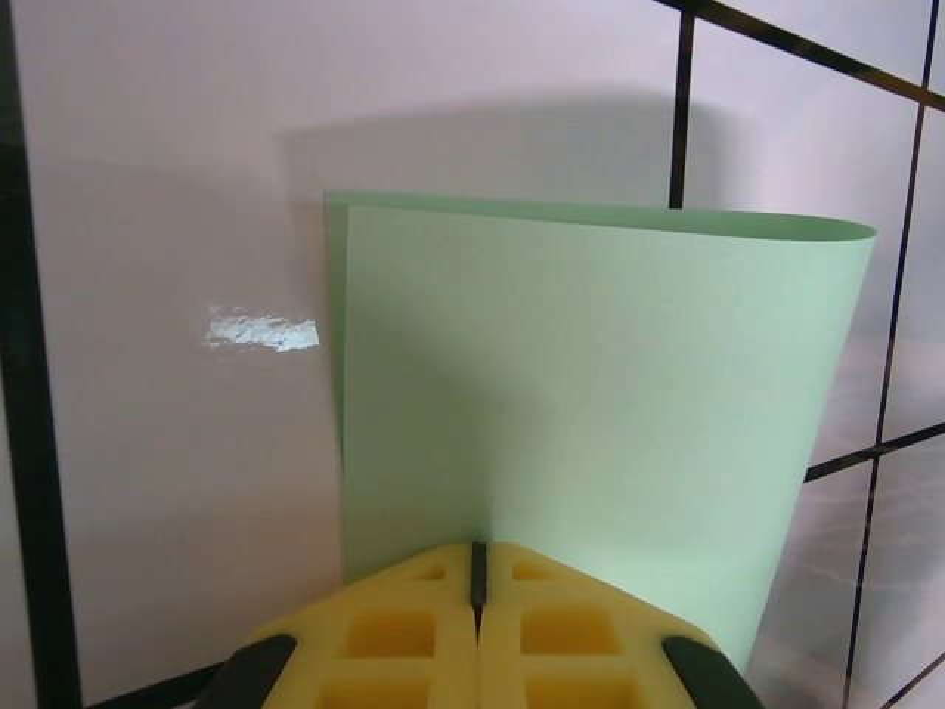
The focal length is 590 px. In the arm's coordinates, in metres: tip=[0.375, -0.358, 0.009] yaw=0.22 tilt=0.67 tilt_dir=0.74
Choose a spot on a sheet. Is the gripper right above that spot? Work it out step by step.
Sheet: at (591, 399)
Going straight down, the gripper lands at: (473, 566)
Gap right in the image ≈ 0.019 m
Gap up in the image ≈ 0.026 m
Image right, in the arm's axes = (cos(yaw), sin(yaw)) = (cos(0.22), sin(0.22)) = (0.976, 0.218)
Image up, in the arm's axes = (-sin(yaw), cos(yaw)) = (-0.218, 0.976)
Move = gap right * image right + gap up * image up = 0.019 * (0.976, 0.218) + 0.026 * (-0.218, 0.976) = (0.013, 0.030) m
Goal = tip + move = (0.375, -0.358) + (0.013, 0.030) = (0.388, -0.328) m
Distance to move = sqrt(0.013^2 + 0.030^2) = 0.033 m
Lined up (within 0.02 m)? 0.033 >= 0.02, so no
